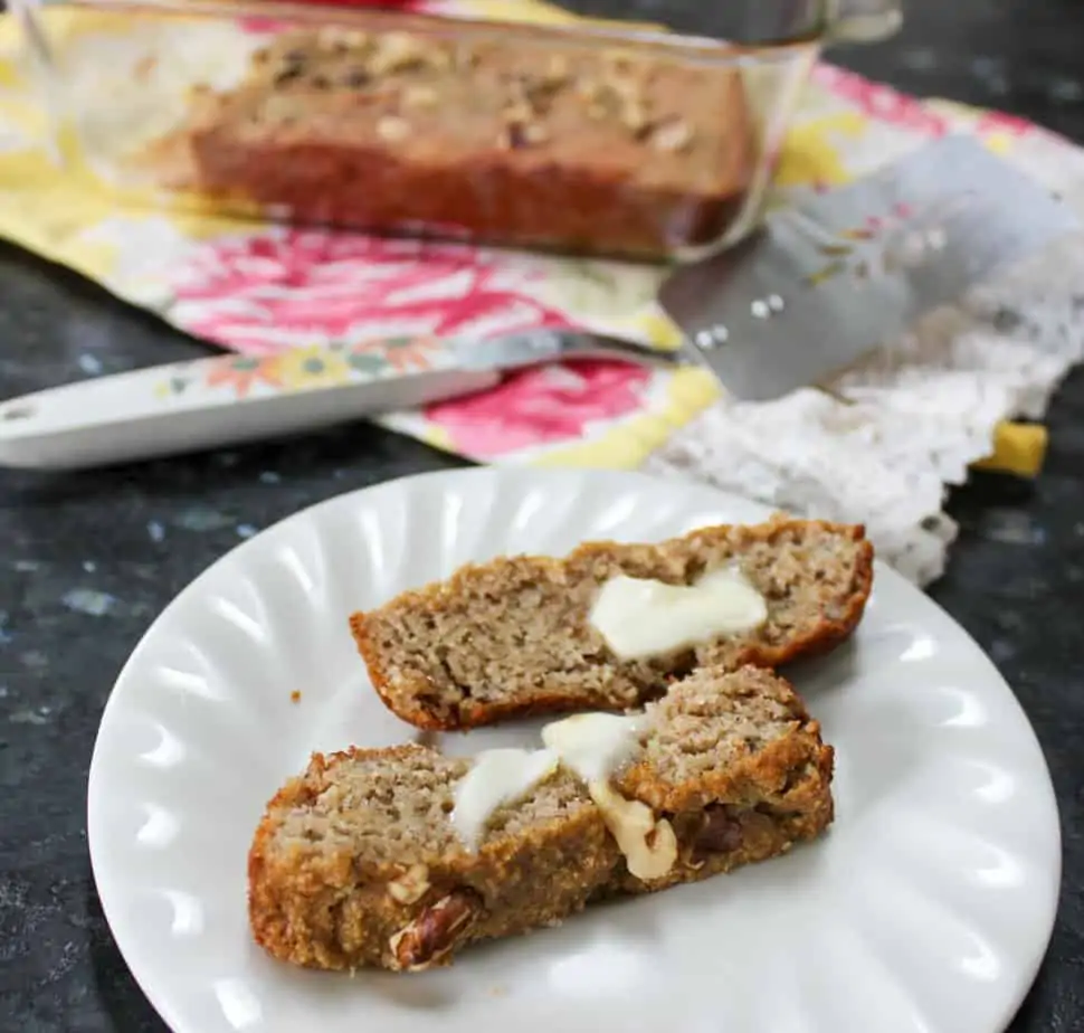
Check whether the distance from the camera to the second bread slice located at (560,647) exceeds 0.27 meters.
Yes.
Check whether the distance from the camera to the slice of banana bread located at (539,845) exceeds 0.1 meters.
Yes.
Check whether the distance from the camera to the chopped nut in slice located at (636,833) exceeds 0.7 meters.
No.
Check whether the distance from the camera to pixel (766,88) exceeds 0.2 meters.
Yes.
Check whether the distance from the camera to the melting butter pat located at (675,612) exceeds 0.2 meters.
Yes.
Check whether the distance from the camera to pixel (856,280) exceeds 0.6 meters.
No.
